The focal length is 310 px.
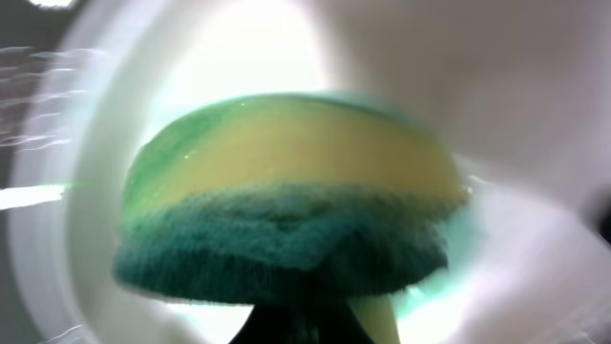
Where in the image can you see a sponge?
[287, 192]

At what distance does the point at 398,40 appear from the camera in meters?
0.068

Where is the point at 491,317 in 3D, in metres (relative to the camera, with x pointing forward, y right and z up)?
(0.148, 0.089, -0.070)

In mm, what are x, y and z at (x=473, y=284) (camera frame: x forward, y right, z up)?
(128, 69, -46)

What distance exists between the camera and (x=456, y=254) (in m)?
0.114

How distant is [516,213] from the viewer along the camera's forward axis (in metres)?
0.108

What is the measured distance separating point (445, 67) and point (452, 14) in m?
0.011

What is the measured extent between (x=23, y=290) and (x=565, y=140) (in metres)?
0.169

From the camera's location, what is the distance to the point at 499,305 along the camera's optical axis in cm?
14.3

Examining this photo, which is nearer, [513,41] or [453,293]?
[513,41]

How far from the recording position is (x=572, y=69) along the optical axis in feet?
0.269

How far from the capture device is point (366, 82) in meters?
0.075

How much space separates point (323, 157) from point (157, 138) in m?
0.042

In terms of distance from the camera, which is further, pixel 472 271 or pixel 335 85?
pixel 472 271

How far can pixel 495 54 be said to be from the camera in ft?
0.245

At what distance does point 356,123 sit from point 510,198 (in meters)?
0.064

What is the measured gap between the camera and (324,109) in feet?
0.251

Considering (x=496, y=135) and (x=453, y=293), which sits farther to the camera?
(x=453, y=293)
